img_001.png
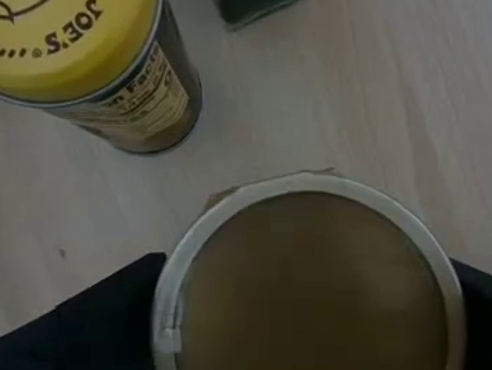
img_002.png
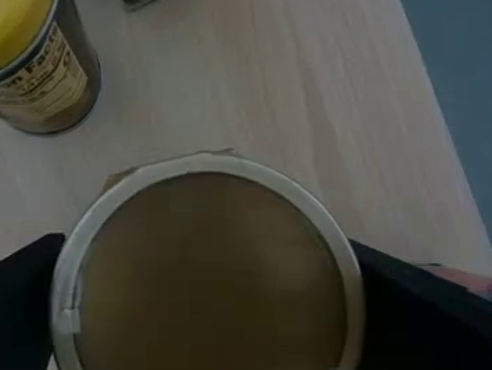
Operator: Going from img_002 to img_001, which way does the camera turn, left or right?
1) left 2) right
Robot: 1
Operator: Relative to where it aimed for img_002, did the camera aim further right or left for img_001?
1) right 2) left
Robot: 2
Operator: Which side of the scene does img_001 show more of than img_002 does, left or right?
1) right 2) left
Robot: 2
